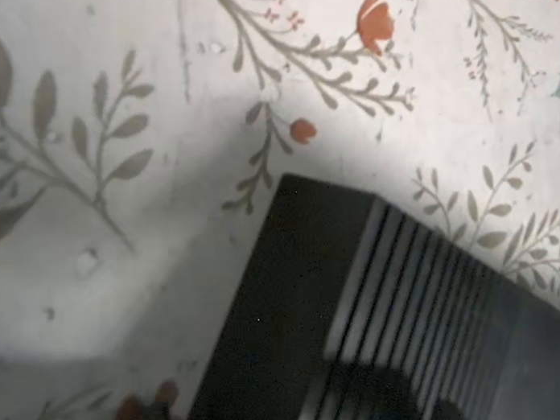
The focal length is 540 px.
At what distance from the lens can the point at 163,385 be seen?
0.342 feet

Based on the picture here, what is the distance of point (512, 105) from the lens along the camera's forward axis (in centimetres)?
15.2

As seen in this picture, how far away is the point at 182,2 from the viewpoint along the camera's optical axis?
0.10 meters

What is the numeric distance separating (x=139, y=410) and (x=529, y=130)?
0.414 ft

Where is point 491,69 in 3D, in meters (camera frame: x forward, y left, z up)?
(0.145, -0.059, 0.037)

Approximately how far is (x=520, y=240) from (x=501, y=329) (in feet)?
0.18

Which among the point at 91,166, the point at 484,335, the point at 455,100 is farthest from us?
the point at 455,100

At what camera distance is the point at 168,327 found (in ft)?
0.34

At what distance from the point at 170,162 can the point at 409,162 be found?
6.2 centimetres

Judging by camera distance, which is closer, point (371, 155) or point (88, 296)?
point (88, 296)

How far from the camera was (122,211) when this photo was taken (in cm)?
9.5

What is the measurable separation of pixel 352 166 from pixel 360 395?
0.05 meters

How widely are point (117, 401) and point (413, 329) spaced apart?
0.173ft

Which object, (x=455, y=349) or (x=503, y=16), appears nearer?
(x=455, y=349)

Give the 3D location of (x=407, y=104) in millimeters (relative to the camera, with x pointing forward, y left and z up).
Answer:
(129, -31, 25)

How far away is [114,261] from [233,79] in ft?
0.12

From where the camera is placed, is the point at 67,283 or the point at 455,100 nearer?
the point at 67,283

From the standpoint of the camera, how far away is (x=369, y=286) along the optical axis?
92 millimetres

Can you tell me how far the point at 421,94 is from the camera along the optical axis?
0.430 ft

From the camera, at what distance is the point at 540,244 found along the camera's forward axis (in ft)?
0.55

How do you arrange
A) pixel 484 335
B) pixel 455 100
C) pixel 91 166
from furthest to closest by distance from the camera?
pixel 455 100 → pixel 484 335 → pixel 91 166

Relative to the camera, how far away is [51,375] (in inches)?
3.67

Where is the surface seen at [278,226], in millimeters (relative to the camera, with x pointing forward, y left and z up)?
(107, 0, -2)
